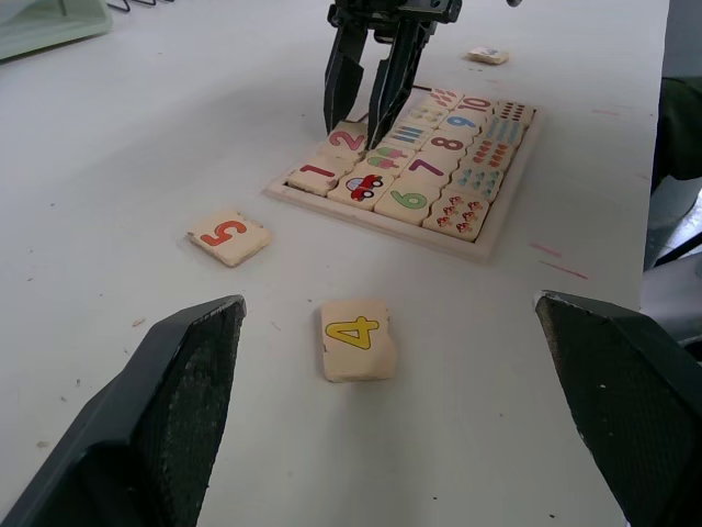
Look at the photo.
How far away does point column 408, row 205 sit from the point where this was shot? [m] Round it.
Depth: 0.23 m.
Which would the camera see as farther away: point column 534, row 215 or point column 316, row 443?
Point column 534, row 215 is deeper.
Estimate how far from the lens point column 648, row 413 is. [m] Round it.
I'd estimate 0.07 m.
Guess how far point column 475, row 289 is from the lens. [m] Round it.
The depth is 0.20 m.
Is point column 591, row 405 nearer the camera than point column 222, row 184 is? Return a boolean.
True
